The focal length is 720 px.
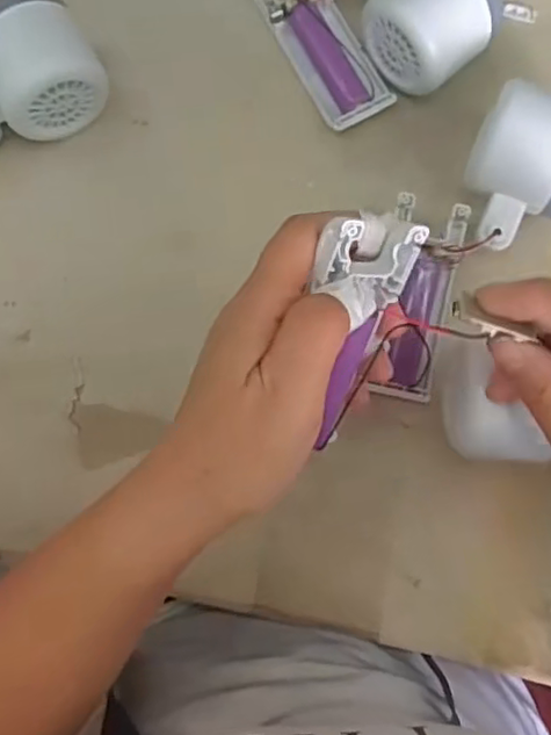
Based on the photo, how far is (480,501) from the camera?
0.373 metres

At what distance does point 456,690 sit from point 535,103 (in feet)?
1.076

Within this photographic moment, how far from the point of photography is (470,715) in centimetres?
41.0

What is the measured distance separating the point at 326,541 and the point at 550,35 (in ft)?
1.032

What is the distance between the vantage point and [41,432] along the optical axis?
387 mm

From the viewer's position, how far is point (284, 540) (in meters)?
0.378

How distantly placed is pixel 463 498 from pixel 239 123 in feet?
0.792

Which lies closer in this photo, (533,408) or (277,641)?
(533,408)

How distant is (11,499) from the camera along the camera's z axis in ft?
1.249

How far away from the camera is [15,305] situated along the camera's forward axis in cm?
39.6

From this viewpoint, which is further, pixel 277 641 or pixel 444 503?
pixel 277 641

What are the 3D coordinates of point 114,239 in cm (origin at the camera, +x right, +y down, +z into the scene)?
(-9.0, -7.0, 40.3)

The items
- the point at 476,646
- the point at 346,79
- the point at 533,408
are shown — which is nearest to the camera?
the point at 533,408

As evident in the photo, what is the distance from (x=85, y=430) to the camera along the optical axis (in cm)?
38.6

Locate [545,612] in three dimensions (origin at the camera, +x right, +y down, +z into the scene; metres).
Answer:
(0.138, 0.125, 0.367)

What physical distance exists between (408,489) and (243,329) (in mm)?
172

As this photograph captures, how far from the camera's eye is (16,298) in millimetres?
396

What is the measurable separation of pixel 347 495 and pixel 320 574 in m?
0.043

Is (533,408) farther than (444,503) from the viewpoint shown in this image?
No

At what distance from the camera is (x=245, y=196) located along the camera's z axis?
0.408 meters

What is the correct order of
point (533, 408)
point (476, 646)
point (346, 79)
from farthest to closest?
point (346, 79)
point (476, 646)
point (533, 408)

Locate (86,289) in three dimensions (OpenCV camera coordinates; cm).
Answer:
(-10.4, -4.2, 39.6)

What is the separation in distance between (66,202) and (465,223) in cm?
21.9
